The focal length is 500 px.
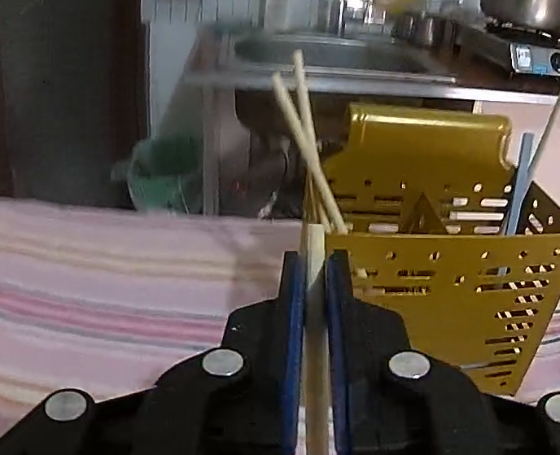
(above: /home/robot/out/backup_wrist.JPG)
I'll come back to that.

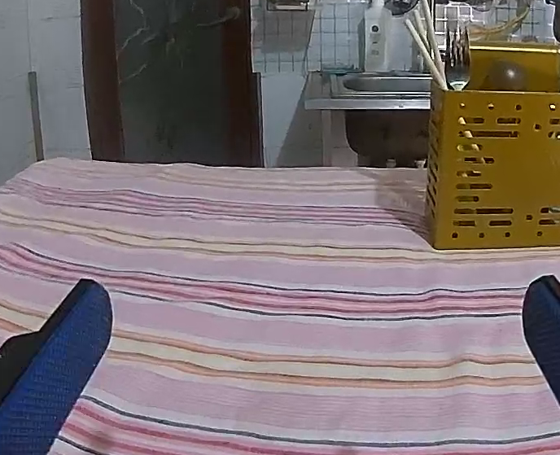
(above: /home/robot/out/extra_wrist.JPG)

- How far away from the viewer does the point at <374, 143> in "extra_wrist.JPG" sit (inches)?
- It's about 48.3 inches away.
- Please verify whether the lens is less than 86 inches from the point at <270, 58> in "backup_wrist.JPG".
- yes
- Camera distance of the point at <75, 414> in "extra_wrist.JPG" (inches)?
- About 8.9 inches from the camera.
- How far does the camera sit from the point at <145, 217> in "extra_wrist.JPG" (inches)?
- Maybe 17.8 inches.
